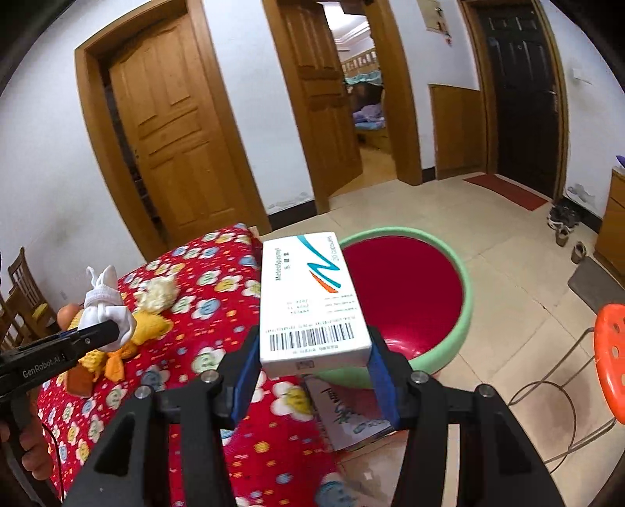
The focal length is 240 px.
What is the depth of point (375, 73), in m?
2.51
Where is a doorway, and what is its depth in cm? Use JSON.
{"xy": [315, 73], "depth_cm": 142.8}
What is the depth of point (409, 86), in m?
1.30
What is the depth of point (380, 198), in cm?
173.5
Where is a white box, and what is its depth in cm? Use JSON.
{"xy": [313, 328], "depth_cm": 10.4}
